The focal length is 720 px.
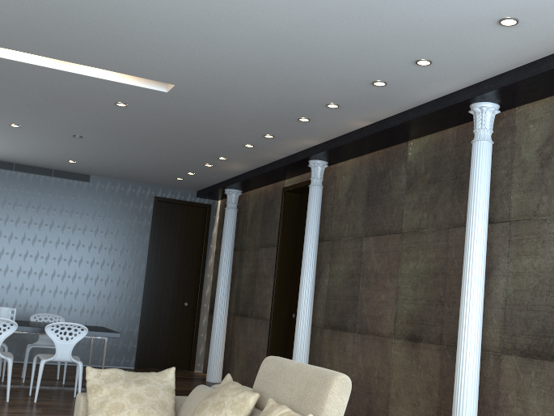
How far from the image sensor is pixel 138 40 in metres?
5.24

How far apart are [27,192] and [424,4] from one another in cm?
841

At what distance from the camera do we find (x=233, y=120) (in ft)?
23.7

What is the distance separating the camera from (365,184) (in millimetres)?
7660

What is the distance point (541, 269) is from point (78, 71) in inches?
160

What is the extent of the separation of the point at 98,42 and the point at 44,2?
69cm

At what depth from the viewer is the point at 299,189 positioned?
9.46 meters

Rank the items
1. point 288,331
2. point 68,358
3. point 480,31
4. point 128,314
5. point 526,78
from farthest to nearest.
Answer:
point 128,314, point 288,331, point 68,358, point 526,78, point 480,31

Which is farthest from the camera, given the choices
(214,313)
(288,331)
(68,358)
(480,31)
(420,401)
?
(214,313)

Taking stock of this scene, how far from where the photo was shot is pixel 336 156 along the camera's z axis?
26.0 ft

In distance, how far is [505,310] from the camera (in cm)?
538

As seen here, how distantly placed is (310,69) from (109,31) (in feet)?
4.88

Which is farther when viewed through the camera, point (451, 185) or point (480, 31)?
point (451, 185)

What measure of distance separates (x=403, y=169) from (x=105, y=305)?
20.4 ft

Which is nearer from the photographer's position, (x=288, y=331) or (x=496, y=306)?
(x=496, y=306)

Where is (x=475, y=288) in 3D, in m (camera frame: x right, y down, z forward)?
(1.49, 0.60, 5.34)

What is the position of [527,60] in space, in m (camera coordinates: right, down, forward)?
(1.70, -1.00, 4.85)

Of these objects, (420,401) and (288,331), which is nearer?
(420,401)

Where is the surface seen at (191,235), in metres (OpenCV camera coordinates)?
(-1.45, 0.46, 12.14)

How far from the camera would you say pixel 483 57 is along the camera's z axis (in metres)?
4.88

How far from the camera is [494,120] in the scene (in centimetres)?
583

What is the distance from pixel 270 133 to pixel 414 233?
1.93 metres

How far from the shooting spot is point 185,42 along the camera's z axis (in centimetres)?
518
